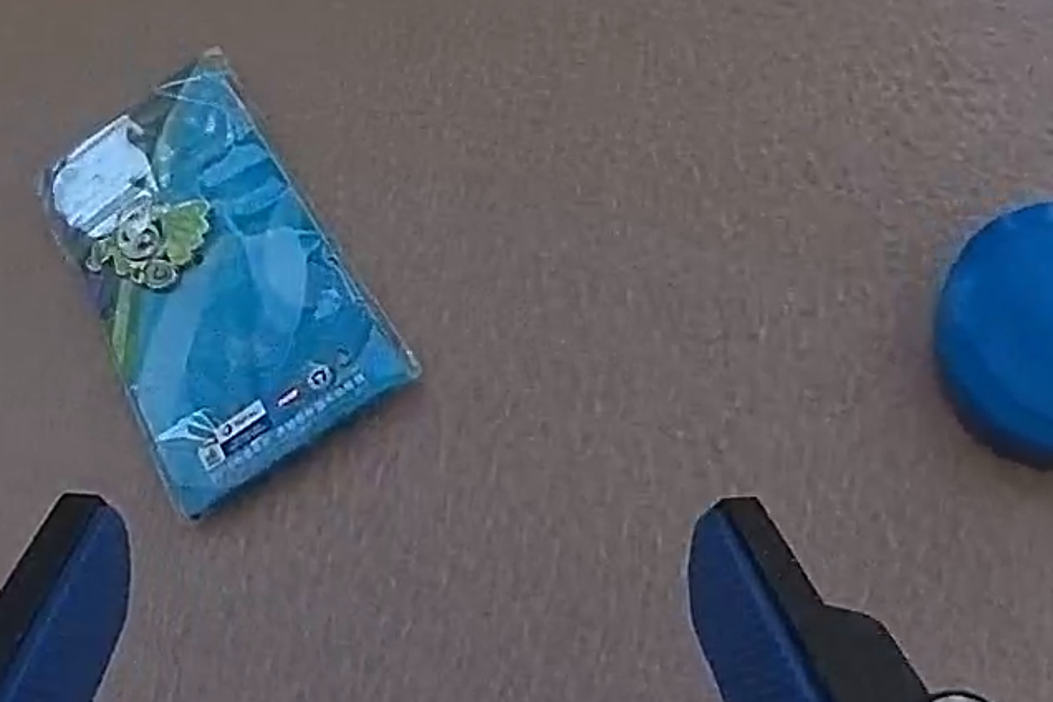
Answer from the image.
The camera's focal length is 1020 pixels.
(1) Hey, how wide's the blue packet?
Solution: 57 mm
